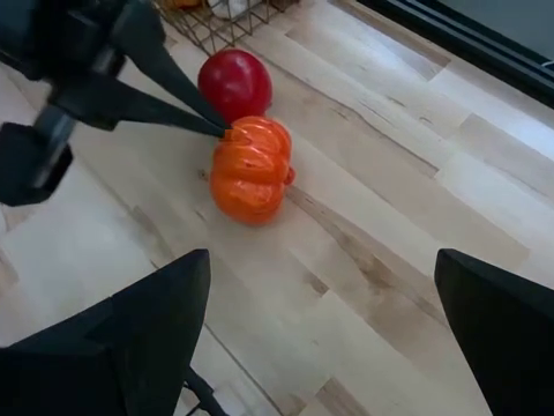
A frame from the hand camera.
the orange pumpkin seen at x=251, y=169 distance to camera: 27.3 cm
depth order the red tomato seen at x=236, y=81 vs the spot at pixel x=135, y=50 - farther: the red tomato seen at x=236, y=81
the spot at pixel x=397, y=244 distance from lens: 30.0 cm
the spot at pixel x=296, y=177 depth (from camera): 33.9 cm
